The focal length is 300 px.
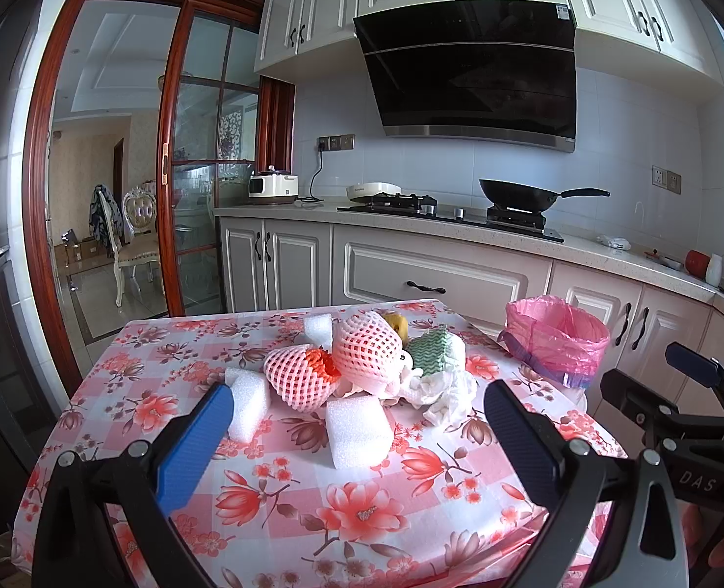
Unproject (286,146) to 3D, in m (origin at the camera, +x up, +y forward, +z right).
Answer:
(0.955, 1.759, -0.484)

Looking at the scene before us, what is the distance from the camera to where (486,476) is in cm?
27.6

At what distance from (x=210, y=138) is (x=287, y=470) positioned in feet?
5.829

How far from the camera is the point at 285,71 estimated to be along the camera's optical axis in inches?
54.45

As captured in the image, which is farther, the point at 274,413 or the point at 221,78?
the point at 221,78

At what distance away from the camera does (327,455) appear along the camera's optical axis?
0.310 metres

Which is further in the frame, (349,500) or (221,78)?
(221,78)

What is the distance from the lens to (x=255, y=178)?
4.853 feet

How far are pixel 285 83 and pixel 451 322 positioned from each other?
1.867 metres

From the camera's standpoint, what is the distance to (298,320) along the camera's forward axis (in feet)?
2.116

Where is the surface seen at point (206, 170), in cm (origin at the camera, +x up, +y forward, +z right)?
(71.6, 147.5, -89.2)

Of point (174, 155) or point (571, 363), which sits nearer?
point (571, 363)

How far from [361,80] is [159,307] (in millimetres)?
2460

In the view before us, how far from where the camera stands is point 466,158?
4.136 feet

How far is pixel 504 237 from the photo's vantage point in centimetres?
74.4

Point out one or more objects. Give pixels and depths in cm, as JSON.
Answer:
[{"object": "foam block", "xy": [245, 409], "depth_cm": 31.3}]

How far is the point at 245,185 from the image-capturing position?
1752 mm

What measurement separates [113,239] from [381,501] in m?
2.805
